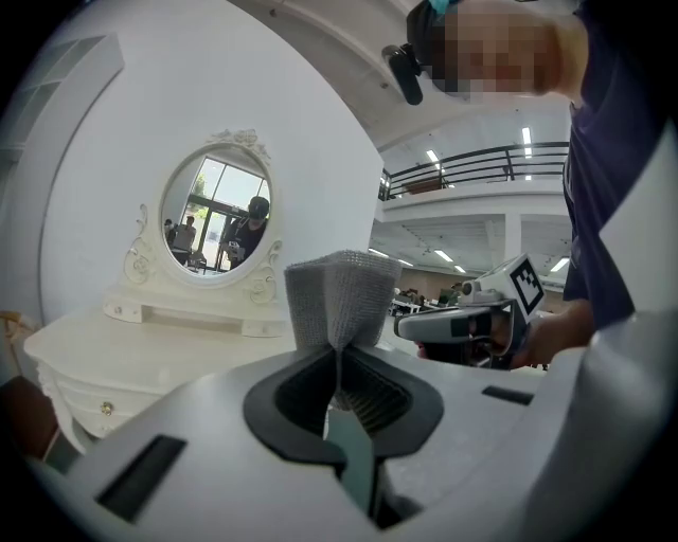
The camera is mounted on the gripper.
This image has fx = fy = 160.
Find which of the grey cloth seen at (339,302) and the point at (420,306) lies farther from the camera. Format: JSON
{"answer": "point at (420,306)"}
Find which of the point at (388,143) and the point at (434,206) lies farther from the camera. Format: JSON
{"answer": "point at (388,143)"}
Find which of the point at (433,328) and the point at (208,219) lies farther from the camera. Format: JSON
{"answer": "point at (208,219)"}
